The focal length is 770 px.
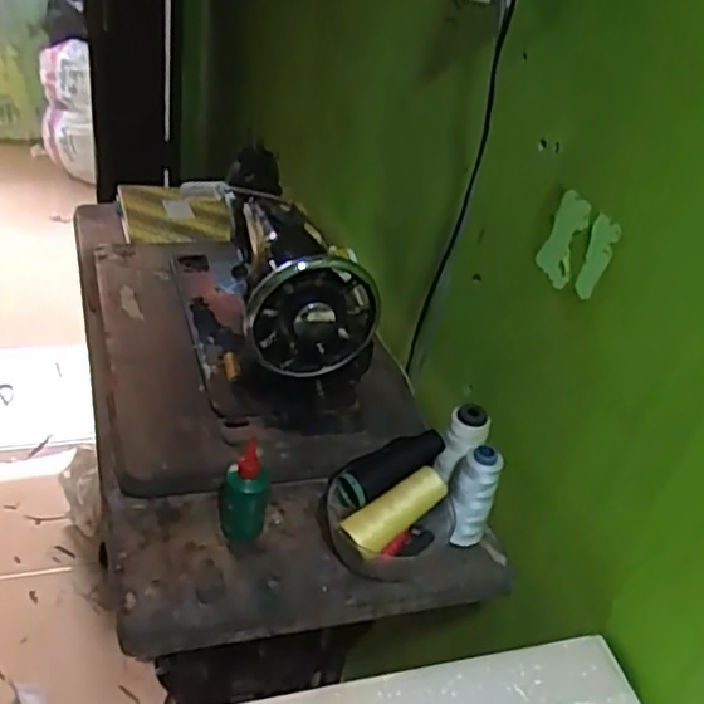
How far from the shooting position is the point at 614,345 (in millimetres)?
699

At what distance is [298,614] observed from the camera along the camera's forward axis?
69.8 cm

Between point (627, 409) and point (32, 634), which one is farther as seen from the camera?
point (32, 634)

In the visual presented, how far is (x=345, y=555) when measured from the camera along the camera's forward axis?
73.4 cm

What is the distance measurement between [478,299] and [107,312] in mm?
472

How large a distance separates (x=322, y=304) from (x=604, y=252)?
0.265 m

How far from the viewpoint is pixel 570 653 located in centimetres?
69.0

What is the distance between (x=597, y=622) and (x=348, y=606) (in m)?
0.232

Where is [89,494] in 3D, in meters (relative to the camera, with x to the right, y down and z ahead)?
(-0.559, 0.304, 1.579)

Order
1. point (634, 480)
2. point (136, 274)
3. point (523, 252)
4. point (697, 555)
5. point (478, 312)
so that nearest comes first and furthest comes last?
point (697, 555) → point (634, 480) → point (523, 252) → point (478, 312) → point (136, 274)

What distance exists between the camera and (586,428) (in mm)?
745

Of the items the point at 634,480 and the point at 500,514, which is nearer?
the point at 634,480

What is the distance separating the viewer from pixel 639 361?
678 millimetres

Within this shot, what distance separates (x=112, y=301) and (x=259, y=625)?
0.519 metres

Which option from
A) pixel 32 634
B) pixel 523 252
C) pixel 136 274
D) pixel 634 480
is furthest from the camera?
pixel 32 634

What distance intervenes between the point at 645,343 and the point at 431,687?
0.339 m

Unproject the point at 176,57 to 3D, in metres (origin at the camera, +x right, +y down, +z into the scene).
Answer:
(-0.498, -0.831, 2.183)

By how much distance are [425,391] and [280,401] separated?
0.209 meters

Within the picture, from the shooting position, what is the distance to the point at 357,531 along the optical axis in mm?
715

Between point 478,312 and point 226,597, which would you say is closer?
point 226,597

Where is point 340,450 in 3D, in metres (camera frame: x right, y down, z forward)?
(-0.014, 0.111, 0.852)

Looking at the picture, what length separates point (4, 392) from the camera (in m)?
2.071

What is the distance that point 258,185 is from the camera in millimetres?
955
